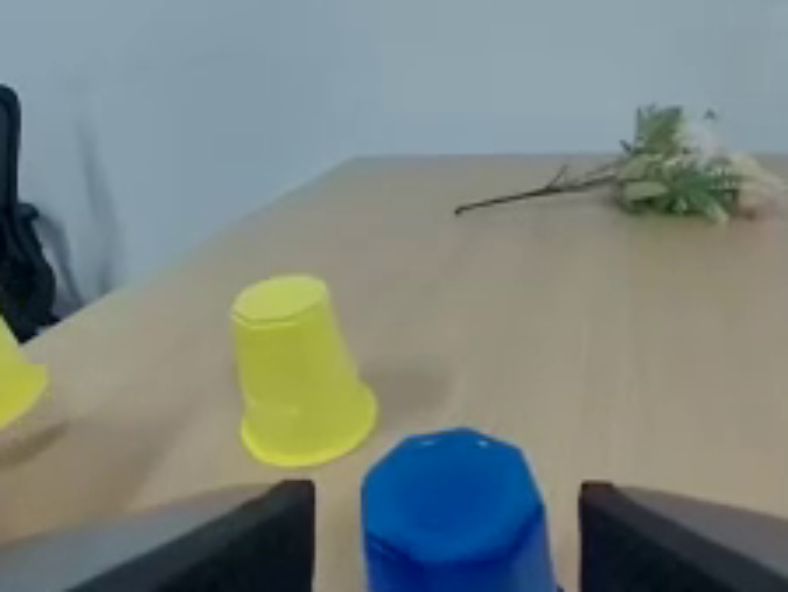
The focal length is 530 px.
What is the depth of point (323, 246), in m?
0.523
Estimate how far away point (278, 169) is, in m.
1.123
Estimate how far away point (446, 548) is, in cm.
11.1
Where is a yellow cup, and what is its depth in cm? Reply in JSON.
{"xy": [309, 408], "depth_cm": 24.1}
